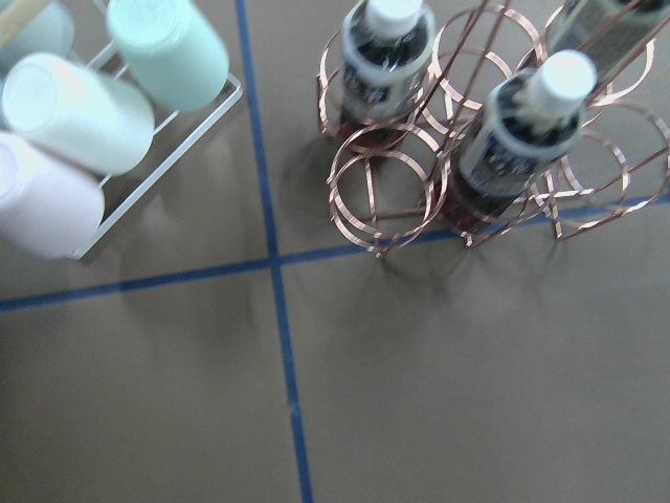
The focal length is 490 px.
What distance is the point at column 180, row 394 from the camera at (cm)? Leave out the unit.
44.5

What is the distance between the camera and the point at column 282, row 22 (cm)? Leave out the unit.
50.8

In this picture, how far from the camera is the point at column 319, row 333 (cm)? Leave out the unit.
45.6

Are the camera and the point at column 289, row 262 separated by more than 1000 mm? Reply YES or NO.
NO

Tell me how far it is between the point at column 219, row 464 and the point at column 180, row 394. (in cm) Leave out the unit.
7.1

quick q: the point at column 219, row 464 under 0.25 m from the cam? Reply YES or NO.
NO

